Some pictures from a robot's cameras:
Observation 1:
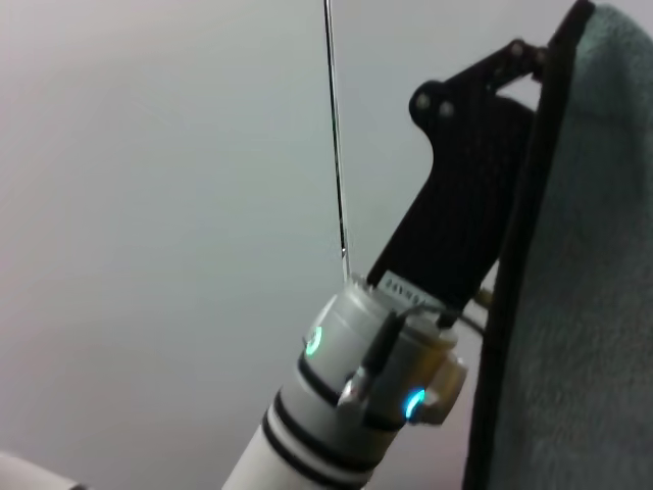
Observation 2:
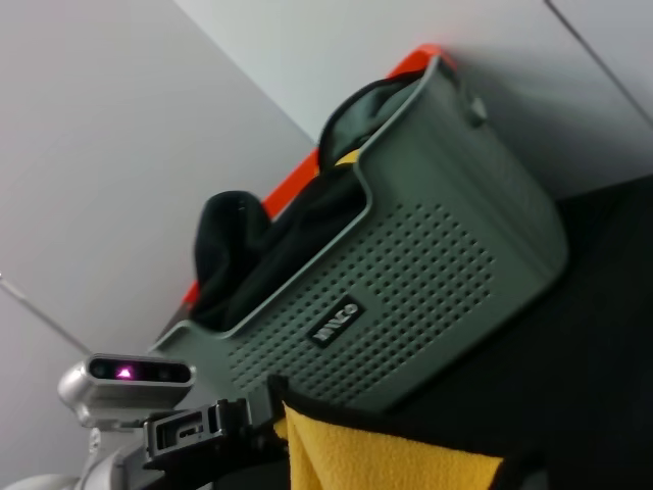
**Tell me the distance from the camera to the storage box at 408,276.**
0.503 m.

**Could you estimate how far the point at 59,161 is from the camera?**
0.768 m.

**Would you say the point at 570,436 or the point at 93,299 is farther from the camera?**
The point at 93,299.

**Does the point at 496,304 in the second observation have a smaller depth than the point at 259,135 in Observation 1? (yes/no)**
Yes.

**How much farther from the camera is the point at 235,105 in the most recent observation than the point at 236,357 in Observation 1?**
0.186 m.

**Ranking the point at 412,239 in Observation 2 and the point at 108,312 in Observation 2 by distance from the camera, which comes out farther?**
The point at 108,312 in Observation 2.

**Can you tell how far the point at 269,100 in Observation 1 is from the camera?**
0.704 m.

